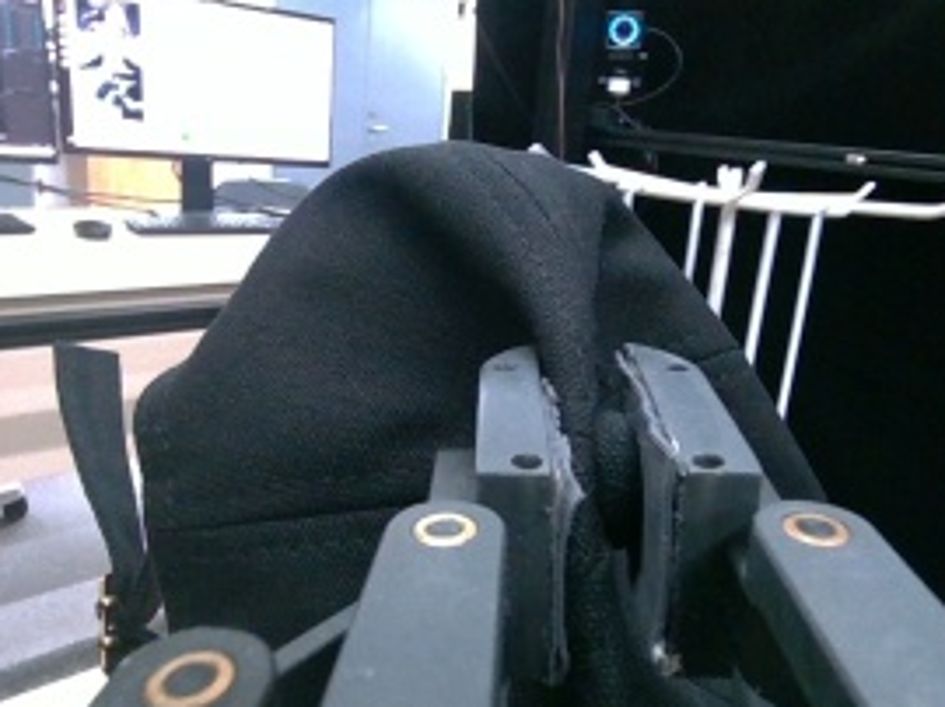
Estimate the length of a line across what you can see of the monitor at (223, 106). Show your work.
Real size ≈ 58.3 cm
Endpoints: (57, 78), (330, 125)
Size in the image = sqrt((330 - 57)^2 + (125 - 78)^2) = 277 px
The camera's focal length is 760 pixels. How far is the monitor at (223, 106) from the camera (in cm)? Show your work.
Distance = focal length * real size / size in the image = 760 * 58.3 / 277 = 160.0 cm
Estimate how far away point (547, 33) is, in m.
1.426
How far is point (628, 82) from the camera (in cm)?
150.0
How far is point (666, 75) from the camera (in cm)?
144.7
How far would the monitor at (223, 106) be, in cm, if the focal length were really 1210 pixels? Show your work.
Distance = focal length * real size / size in the image = 1210 * 58.3 / 277 = 254.7 cm
